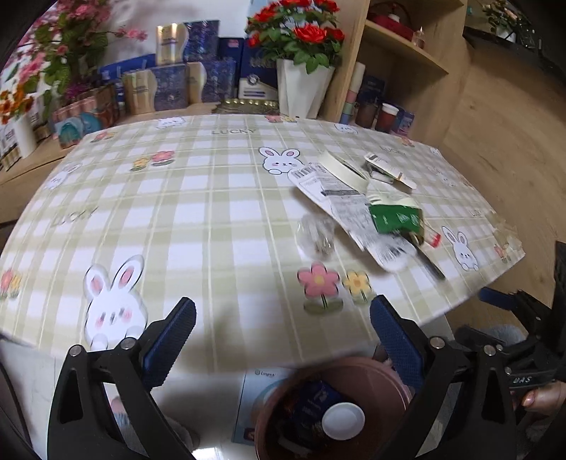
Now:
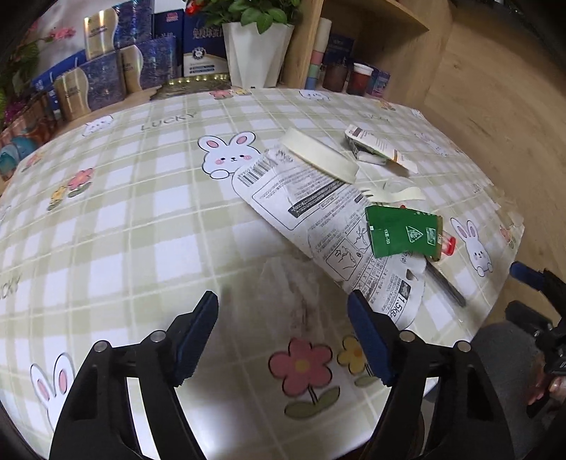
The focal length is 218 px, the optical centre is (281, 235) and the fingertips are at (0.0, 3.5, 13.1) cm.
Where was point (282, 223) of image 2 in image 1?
[316, 197]
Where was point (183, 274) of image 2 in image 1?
[248, 219]
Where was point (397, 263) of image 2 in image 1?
[390, 239]
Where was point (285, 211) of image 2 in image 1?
[319, 192]
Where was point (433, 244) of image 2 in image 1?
[416, 225]
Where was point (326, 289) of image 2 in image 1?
[339, 239]
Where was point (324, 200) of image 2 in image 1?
[344, 196]
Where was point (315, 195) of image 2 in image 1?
[338, 191]
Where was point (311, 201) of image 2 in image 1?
[335, 193]
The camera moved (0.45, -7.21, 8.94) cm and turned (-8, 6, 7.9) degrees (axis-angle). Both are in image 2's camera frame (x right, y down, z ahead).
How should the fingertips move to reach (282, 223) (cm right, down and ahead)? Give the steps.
Match in image 1: (316, 197)
Lens distortion: small
Corrected for the turn = (316, 197) rotated by (8, -6, -7.9) degrees = (286, 162)
Parallax in y = 162 - 223 = -61 px
Pixels from centre = 162 - 235 = -73 px
Depth = (focal length * move down - pixels from centre * move ahead) / parallax = (218 * (-7.21) - (-73) * 8.94) / (-61) = (-1571.78 - (-652.62)) / (-61) = -919.16 / (-61) = 15.1 cm
Right of the camera = (x - centre x) * depth / focal length = (282 - 281) * 15.1 / 218 = 0.1 cm
Down from the camera = (y - centre y) * depth / focal length = (223 - 235) * 15.1 / 218 = -0.8 cm
From the fingertips = (right, down, depth) - fingertips = (0.1, -0.8, 15.1) - (0.0, 3.5, 13.1) = (0.1, -4.3, 2.0) cm
Is that point where the fingertips would close? no
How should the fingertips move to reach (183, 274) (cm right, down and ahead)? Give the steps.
Match in image 1: (248, 219)
Lens distortion: small
Corrected for the turn = (248, 219) rotated by (8, -6, -7.9) degrees = (219, 194)
Parallax in y = 194 - 274 = -80 px
Pixels from centre = 194 - 235 = -41 px
Depth = (focal length * move down - pixels from centre * move ahead) / parallax = (218 * (-7.21) - (-41) * 8.94) / (-80) = (-1571.78 - (-366.54)) / (-80) = -1205.24 / (-80) = 15.1 cm
Right of the camera: about -7.4 cm
Down from the camera: about 2.9 cm
From the fingertips = (right, down, depth) - fingertips = (-7.4, 2.9, 15.1) - (0.0, 3.5, 13.1) = (-7.4, -0.6, 2.0) cm
Is that point where the fingertips would close? no
